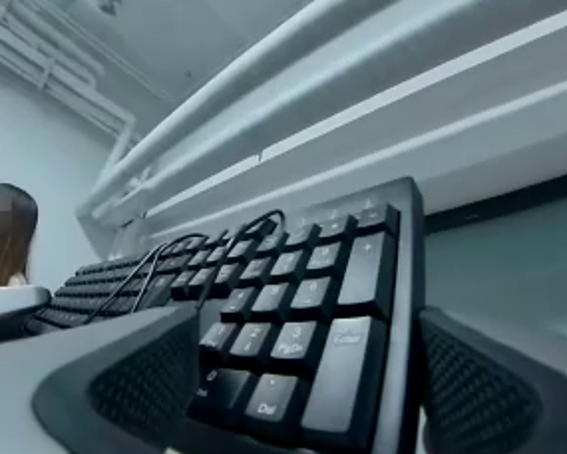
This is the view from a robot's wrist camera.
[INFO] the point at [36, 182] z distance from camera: 210.2 cm
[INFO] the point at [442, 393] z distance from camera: 7.9 cm
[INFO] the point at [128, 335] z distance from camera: 7.4 cm
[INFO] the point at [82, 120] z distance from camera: 239.5 cm
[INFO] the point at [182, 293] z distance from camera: 14.7 cm
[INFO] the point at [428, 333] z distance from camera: 8.6 cm
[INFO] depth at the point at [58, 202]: 222.5 cm
